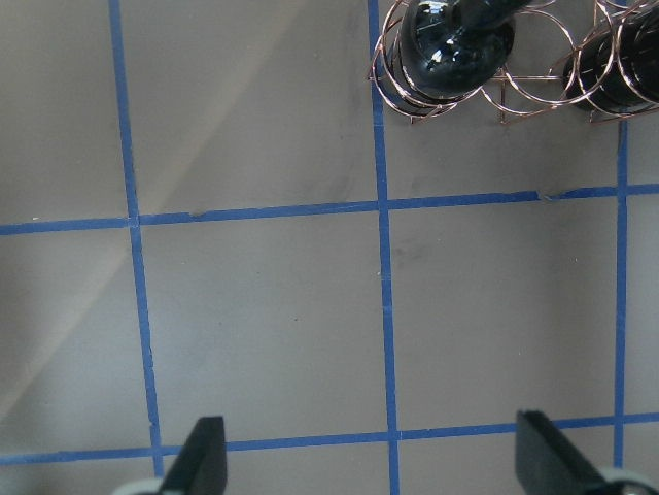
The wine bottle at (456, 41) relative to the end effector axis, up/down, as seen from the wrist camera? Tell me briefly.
I'd say 16.8 centimetres up.
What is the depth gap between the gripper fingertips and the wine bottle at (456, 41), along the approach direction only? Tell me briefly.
13.5 centimetres more.
